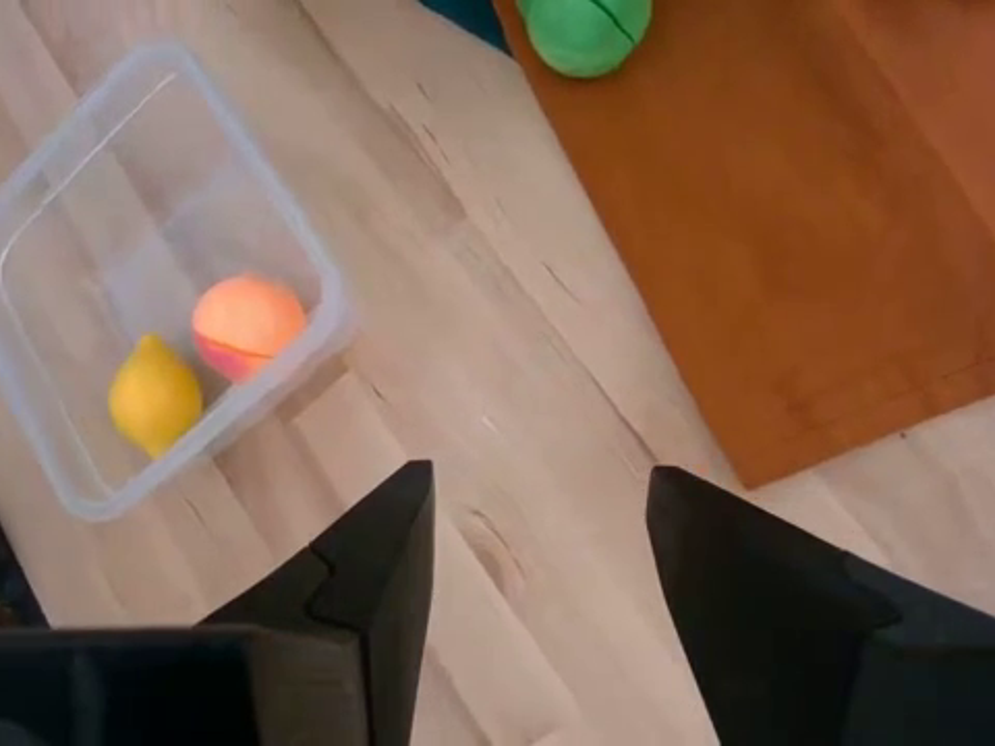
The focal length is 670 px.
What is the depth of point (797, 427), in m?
0.269
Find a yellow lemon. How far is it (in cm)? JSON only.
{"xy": [156, 390], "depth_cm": 32.6}
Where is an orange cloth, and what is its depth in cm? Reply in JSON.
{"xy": [853, 158], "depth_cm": 26.4}
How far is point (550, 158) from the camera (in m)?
0.309
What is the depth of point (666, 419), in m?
0.288
